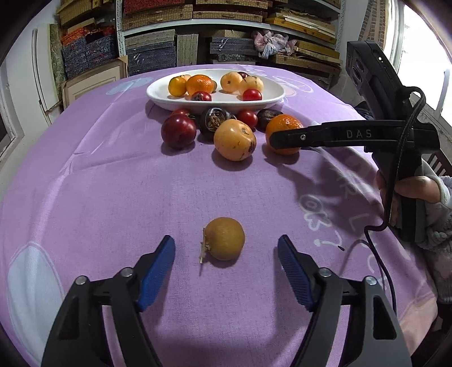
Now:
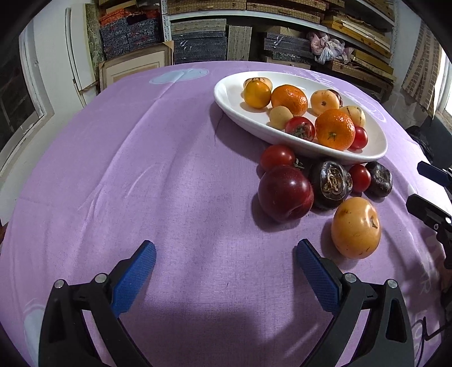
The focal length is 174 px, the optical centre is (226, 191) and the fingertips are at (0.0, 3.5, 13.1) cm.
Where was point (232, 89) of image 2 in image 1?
[163, 87]
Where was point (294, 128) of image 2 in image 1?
[193, 98]
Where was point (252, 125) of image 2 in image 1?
[167, 102]
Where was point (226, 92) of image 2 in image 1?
[157, 89]
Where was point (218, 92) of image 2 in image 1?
[149, 89]
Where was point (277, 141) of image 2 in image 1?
[180, 108]
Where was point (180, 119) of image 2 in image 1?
[128, 112]
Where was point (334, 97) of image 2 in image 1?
[237, 75]
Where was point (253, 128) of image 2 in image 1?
[168, 104]
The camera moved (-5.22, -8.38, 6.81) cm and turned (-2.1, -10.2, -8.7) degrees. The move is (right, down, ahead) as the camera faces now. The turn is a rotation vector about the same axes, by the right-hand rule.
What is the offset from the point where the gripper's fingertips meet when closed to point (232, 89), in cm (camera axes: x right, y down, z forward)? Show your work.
Match in image 1: (163, 87)
Lens distortion: too large to triangulate
Estimated depth ~ 23.5 cm
Right of the camera ~ 0.9 cm
Down from the camera ~ -15.8 cm
From the fingertips = (right, down, depth) - fingertips = (0.9, -15.8, 23.5) - (0.0, 3.5, 13.1) = (0.9, -19.3, 10.4) cm
Is that point where the fingertips would close? no
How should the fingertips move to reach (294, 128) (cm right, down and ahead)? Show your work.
Match in image 1: (193, 98)
Lens distortion: too large to triangulate
Estimated depth ~ 15.0 cm
Right of the camera ~ 6.5 cm
Down from the camera ~ -6.1 cm
From the fingertips = (right, down, depth) - fingertips = (6.5, -6.1, 15.0) - (0.0, 3.5, 13.1) = (6.5, -9.6, 1.9) cm
Is that point where the fingertips would close? no
